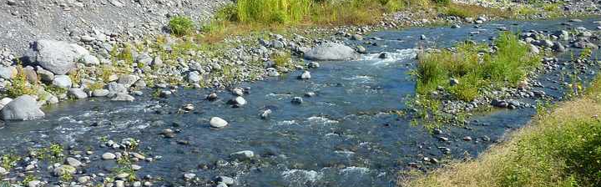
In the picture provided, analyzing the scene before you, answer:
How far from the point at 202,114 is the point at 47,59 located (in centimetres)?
450

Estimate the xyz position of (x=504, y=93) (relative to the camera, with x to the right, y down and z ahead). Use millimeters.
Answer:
(4420, 9, 12927)

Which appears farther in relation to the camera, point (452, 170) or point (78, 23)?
point (78, 23)

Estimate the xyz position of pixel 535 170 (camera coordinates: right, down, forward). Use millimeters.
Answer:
(2979, 978, 7578)

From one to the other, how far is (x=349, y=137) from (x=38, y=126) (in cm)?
599

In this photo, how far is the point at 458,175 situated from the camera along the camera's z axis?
8.31 meters

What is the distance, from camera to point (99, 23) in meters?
17.5

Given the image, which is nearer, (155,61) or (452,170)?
(452,170)

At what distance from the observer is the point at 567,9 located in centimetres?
2557

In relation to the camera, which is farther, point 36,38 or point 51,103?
point 36,38

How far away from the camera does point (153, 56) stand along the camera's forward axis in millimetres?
16518

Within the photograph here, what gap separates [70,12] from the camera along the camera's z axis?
17.4m

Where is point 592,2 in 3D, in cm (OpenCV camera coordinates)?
(1313, -411, 2670)

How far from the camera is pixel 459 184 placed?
8.08 meters

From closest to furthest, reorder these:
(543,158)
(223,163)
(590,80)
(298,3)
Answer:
(543,158)
(223,163)
(590,80)
(298,3)

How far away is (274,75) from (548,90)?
21.7ft

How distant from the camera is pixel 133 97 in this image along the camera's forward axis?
13722 mm

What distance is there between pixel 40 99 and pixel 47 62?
1366mm

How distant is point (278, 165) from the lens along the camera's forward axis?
9.60 m

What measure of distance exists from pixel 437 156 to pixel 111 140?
5.65 metres

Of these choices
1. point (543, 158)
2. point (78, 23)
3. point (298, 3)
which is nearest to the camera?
point (543, 158)

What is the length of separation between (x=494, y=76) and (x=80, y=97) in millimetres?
9422

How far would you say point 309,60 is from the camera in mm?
17233
